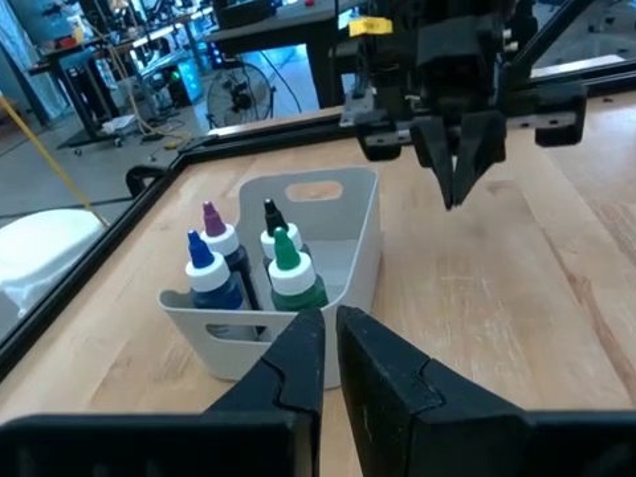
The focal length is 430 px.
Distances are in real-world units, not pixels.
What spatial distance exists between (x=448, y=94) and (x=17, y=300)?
1.28 metres

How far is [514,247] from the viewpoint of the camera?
40.1 centimetres

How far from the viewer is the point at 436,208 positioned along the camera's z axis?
48.5cm

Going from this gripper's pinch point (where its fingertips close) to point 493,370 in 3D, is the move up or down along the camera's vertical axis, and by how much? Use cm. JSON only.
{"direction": "down", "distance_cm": 6.8}

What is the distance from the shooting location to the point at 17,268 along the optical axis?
1147mm

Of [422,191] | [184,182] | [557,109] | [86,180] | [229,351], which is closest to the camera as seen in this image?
[229,351]

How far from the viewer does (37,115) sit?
4287 millimetres

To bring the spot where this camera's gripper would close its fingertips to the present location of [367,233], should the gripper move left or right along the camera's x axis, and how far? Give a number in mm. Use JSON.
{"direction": "right", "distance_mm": 37}

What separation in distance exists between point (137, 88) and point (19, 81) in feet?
4.00

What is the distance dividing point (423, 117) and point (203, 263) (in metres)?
0.23

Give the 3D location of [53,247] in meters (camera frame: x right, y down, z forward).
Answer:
(-0.773, 0.025, 1.192)

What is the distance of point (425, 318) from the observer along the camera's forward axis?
13.73 inches

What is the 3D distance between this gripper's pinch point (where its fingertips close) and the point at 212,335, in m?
0.19

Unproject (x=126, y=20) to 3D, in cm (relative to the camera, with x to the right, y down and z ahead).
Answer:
(-171.0, -194.4, 370.5)

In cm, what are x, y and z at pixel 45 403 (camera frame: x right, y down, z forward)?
(-23.6, 14.3, 35.1)

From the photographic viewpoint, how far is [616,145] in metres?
0.52

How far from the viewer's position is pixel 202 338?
0.29 meters

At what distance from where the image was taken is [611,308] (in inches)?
12.67

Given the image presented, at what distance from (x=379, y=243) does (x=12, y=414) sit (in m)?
0.36

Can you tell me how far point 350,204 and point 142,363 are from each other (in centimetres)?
24.4

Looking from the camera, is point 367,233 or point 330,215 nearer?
point 367,233

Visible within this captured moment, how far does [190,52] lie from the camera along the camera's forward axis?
167.10 inches

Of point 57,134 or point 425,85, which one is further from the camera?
point 57,134

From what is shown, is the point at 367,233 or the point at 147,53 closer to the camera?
the point at 367,233

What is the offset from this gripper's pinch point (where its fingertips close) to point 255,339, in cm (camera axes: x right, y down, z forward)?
(-4.7, 5.1, 19.0)

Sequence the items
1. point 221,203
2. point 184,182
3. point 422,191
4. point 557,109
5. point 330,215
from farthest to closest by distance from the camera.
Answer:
1. point 184,182
2. point 221,203
3. point 422,191
4. point 330,215
5. point 557,109

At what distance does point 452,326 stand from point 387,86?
45.6 cm
